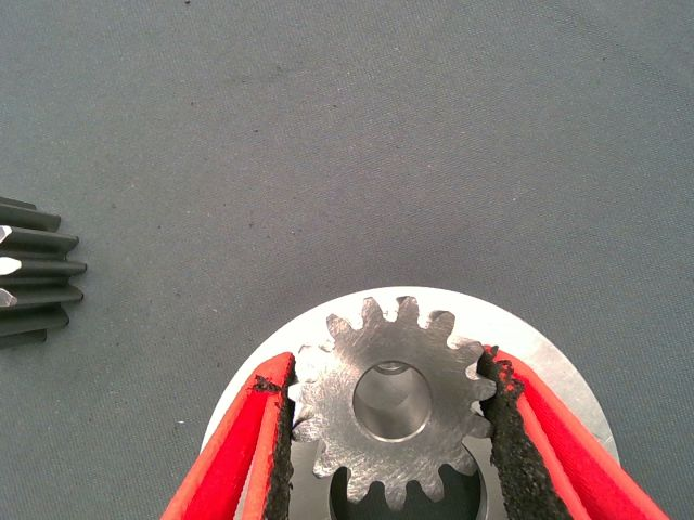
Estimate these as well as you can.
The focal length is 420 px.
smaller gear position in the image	<390, 434>
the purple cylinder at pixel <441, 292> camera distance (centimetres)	not in this picture
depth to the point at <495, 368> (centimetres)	8.1
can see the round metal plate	YES
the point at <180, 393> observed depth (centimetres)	14.1
